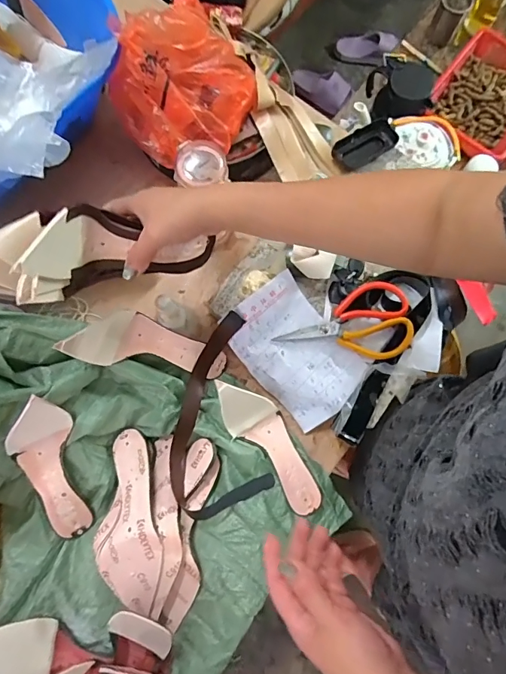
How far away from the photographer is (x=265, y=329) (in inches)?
24.05

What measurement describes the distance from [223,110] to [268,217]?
1.062ft

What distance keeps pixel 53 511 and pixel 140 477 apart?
0.390 feet

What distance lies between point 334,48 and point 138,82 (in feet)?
4.280

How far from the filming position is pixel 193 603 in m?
0.567

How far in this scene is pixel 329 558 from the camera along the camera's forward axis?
0.401 meters

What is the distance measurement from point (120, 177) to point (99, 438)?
44.0 cm

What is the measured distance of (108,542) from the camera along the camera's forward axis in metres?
0.536

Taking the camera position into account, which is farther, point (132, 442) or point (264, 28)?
point (264, 28)

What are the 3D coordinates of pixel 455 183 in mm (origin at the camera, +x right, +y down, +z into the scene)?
(171, -129, 355)

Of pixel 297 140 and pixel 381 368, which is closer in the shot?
pixel 381 368

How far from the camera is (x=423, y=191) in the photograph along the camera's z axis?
1.191 ft

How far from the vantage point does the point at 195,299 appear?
68.5 centimetres

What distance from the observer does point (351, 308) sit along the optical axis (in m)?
0.617

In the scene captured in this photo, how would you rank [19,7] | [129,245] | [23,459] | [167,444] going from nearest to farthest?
1. [129,245]
2. [23,459]
3. [167,444]
4. [19,7]

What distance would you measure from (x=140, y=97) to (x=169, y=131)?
64mm

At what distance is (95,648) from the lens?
56.2 centimetres

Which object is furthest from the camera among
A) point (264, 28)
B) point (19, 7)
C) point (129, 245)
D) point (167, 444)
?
point (264, 28)

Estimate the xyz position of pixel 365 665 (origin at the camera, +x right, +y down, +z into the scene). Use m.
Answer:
(0.087, 0.252, 0.323)

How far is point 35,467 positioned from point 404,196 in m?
0.541

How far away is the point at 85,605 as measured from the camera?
0.567m

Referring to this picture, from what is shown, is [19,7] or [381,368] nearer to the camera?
[381,368]

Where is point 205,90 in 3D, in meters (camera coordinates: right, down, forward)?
(-0.068, -0.359, 0.624)
